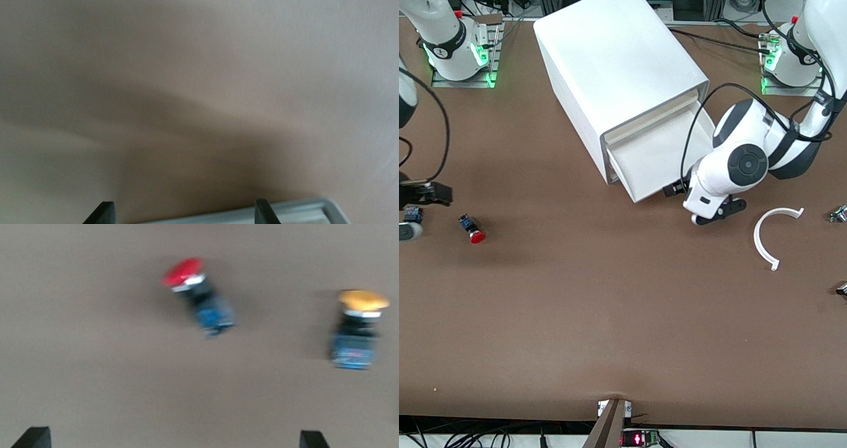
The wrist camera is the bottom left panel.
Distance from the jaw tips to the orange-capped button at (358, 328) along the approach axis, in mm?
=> 269 millimeters
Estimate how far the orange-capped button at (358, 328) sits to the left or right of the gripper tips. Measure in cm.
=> 16.8 centimeters right
